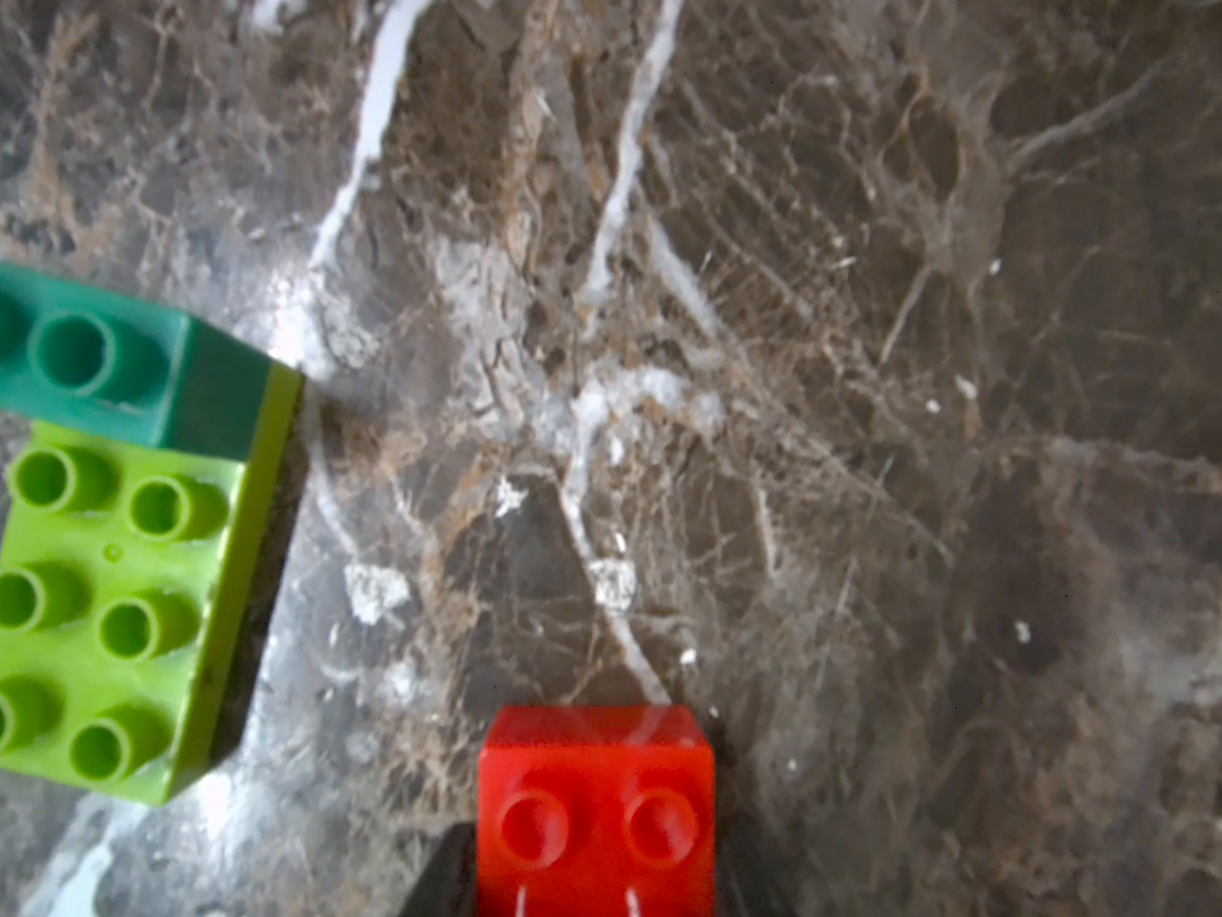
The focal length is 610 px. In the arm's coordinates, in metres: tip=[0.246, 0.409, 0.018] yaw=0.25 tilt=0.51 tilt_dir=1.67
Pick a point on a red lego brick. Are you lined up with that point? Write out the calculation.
Red lego brick: at (595, 872)
Going straight down, the gripper lands at: (601, 855)
Gap right in the image: about -0.002 m
Gap up in the image: about 0.006 m (as if seen from straight overhead; perspective puts the point's pixel below the landing spot)
Image right, in the arm's axes = (cos(yaw), sin(yaw)) = (cos(0.25), sin(0.25)) = (0.969, 0.247)
Image up, in the arm's axes = (-sin(yaw), cos(yaw)) = (-0.247, 0.969)
Move = gap right * image right + gap up * image up = -0.002 * (0.969, 0.247) + 0.006 * (-0.247, 0.969) = (-0.003, 0.005) m
Goal = tip + move = (0.246, 0.409) + (-0.003, 0.005) = (0.243, 0.414) m
Distance to move = sqrt((-0.003)^2 + 0.005^2) = 0.006 m
Lined up (within 0.02 m)? 0.006 < 0.02, so yes
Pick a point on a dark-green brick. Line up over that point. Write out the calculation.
Dark-green brick: at (44, 357)
Going straight down, the gripper lands at: (601, 855)
Gap right in the image: about -0.064 m
Gap up in the image: about 0.065 m
Image right, in the arm's axes = (cos(yaw), sin(yaw)) = (cos(0.25), sin(0.25)) = (0.969, 0.247)
Image up, in the arm's axes = (-sin(yaw), cos(yaw)) = (-0.247, 0.969)
Move = gap right * image right + gap up * image up = -0.064 * (0.969, 0.247) + 0.065 * (-0.247, 0.969) = (-0.078, 0.047) m
Goal = tip + move = (0.246, 0.409) + (-0.078, 0.047) = (0.168, 0.456) m
Distance to move = sqrt((-0.078)^2 + 0.047^2) = 0.091 m
Lined up before moving (within 0.02 m)? 0.091 >= 0.02, so no
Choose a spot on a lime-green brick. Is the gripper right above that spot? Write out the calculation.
Lime-green brick: at (107, 608)
Going straight down, the gripper lands at: (601, 855)
Gap right in the image: about -0.069 m
Gap up in the image: about 0.037 m
Image right, in the arm's axes = (cos(yaw), sin(yaw)) = (cos(0.25), sin(0.25)) = (0.969, 0.247)
Image up, in the arm's axes = (-sin(yaw), cos(yaw)) = (-0.247, 0.969)
Move = gap right * image right + gap up * image up = -0.069 * (0.969, 0.247) + 0.037 * (-0.247, 0.969) = (-0.076, 0.019) m
Goal = tip + move = (0.246, 0.409) + (-0.076, 0.019) = (0.170, 0.428) m
Distance to move = sqrt((-0.076)^2 + 0.019^2) = 0.078 m
Lined up (within 0.02 m)? 0.078 >= 0.02, so no
